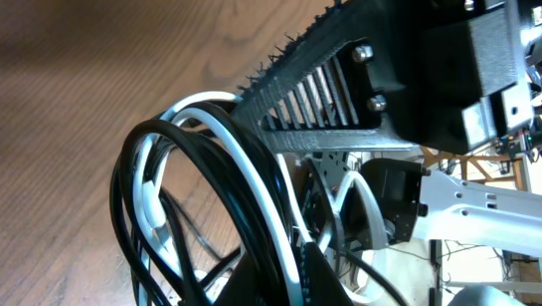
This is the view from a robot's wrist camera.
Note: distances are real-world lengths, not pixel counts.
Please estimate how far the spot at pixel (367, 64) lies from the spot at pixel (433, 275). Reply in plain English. My estimate is 2820 mm.
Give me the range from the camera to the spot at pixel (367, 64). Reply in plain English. 119 mm from the camera.
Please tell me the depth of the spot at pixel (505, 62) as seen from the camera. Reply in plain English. Looks like 104 mm.
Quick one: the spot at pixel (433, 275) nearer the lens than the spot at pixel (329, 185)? No
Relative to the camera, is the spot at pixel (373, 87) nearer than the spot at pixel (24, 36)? Yes
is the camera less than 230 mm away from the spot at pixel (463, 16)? Yes
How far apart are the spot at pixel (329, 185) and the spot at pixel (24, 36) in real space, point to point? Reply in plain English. Around 379 mm.
